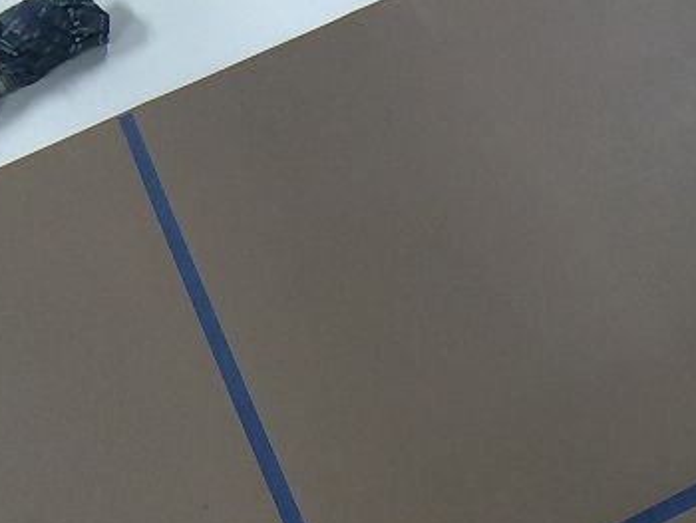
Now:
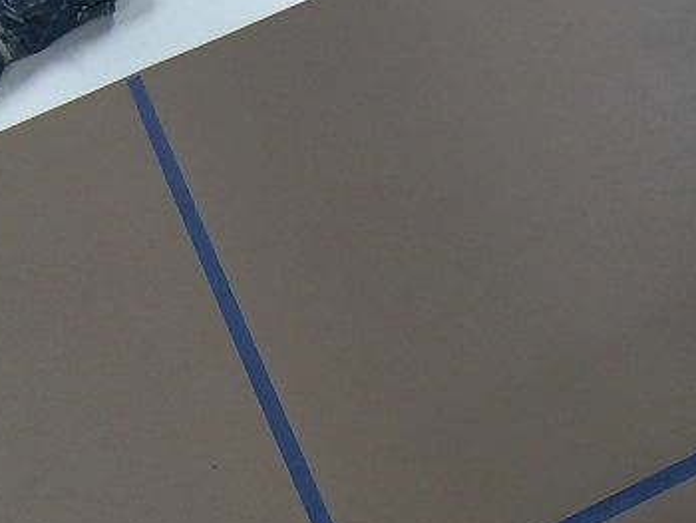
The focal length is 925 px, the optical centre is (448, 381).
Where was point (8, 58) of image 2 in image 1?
[3, 90]
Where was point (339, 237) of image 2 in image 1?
[328, 276]
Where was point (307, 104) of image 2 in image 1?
[297, 142]
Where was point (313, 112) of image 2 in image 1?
[303, 150]
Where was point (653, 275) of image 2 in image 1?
[638, 313]
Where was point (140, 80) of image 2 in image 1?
[131, 116]
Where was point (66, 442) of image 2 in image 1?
[59, 482]
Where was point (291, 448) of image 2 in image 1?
[281, 488]
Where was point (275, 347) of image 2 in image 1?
[265, 386]
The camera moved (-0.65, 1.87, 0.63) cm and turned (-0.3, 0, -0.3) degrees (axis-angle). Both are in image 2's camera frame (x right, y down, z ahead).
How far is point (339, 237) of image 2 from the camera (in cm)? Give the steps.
Same point in image 1: (328, 276)
Lens distortion: small
Corrected for the turn = (328, 276) rotated by (0.3, 0, 0.3) degrees = (328, 270)
Parallax in y = 270 - 237 = 33 px
Pixels from centre = 270 - 381 = -111 px
Depth = (focal length · move down - pixels from centre · move ahead) / parallax = (925 · 1.87 - (-111) · 0.63) / 33 = (1729.75 - (-69.93)) / 33 = 1799.68 / 33 = 54.5 cm
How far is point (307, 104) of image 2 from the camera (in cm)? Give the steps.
Same point in image 1: (297, 142)
Lens distortion: small
Corrected for the turn = (297, 142) rotated by (0.3, 0, 0.3) degrees = (298, 136)
Parallax in y = 136 - 104 = 32 px
Pixels from centre = 136 - 381 = -245 px
Depth = (focal length · move down - pixels from centre · move ahead) / parallax = (925 · 1.87 - (-245) · 0.63) / 32 = (1729.75 - (-154.35)) / 32 = 1884.1 / 32 = 58.9 cm
